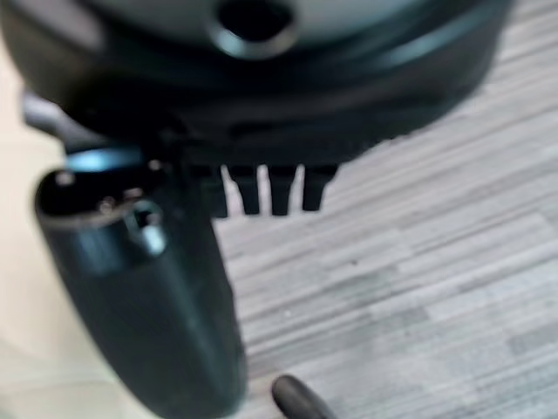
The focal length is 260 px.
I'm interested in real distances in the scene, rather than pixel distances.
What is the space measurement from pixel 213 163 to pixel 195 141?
0.59 inches

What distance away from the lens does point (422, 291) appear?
0.564 m

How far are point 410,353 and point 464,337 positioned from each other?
4.24 inches

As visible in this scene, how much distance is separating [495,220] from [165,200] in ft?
2.380

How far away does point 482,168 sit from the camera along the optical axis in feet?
2.088

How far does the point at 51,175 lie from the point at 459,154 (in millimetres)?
805

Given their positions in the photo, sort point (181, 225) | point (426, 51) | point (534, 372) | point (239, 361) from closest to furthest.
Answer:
point (426, 51) → point (181, 225) → point (239, 361) → point (534, 372)

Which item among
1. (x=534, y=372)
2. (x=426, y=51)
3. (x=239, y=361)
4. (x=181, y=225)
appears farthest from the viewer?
(x=534, y=372)

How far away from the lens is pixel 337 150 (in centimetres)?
7.2

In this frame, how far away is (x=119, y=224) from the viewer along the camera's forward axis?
0.062m

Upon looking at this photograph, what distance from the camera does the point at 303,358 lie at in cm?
57.5

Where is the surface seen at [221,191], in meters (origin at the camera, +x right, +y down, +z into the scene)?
(-0.024, -0.012, 0.112)

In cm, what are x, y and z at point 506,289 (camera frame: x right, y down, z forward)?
(46.1, 14.1, 52.6)

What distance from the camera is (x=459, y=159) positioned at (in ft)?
2.171

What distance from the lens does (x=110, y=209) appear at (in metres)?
0.063

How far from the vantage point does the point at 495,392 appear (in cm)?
46.9

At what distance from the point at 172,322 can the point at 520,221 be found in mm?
743

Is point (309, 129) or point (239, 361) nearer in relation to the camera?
point (309, 129)

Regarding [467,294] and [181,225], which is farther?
[467,294]

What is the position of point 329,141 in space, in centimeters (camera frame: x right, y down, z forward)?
(1.3, -2.0, 6.8)

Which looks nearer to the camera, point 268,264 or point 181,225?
point 181,225

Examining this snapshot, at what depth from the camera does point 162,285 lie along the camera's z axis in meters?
0.071

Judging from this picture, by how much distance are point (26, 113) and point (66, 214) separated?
0.028 metres
